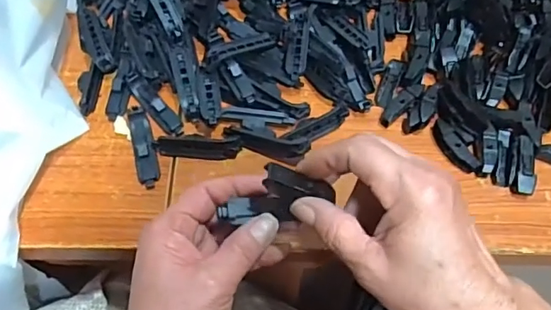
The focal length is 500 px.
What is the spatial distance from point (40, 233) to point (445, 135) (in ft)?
1.14

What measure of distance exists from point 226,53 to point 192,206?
0.18 metres

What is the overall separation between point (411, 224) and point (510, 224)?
7.76 inches

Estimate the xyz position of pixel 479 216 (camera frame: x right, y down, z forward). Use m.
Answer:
(0.166, 0.050, 0.410)

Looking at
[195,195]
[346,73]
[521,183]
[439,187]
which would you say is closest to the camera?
[439,187]

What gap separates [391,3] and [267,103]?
173mm

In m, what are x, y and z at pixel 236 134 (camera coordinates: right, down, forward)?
(-0.034, -0.018, 0.432)

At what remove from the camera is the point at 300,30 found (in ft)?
1.54

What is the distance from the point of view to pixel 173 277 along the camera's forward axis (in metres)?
0.29

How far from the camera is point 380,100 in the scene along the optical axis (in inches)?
18.16

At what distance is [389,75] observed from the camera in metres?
0.47

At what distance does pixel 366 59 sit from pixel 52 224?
12.14 inches

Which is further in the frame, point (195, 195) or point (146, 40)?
point (146, 40)

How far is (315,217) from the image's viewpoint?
29.2cm

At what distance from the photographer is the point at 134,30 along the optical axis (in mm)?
465

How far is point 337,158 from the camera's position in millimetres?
282

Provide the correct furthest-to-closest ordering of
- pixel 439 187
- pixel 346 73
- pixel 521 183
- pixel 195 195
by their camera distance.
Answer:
1. pixel 346 73
2. pixel 521 183
3. pixel 195 195
4. pixel 439 187

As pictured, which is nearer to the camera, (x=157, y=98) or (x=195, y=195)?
(x=195, y=195)

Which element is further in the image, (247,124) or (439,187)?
(247,124)

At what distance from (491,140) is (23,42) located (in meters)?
0.39

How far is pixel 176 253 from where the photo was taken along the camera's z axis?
0.30 m

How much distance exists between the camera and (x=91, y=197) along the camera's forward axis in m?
0.42

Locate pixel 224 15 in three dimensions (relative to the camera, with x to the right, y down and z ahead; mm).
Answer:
(-51, -138, 496)
